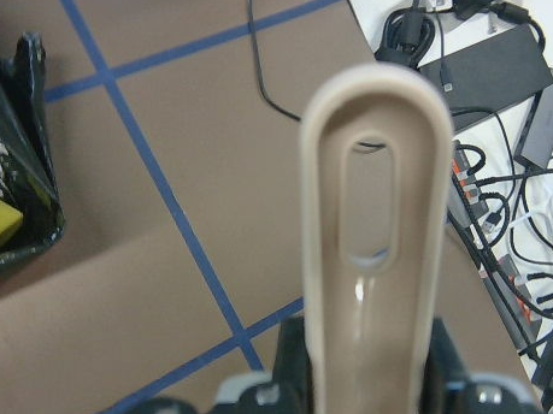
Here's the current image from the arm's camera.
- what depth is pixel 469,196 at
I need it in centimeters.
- That's 65.3 cm.
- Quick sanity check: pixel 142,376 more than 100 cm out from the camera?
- No
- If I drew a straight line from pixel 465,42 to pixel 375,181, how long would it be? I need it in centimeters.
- Estimated: 28.4 cm.
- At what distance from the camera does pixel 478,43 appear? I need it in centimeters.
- Roughly 66.8 cm.
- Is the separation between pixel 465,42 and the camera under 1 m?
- Yes
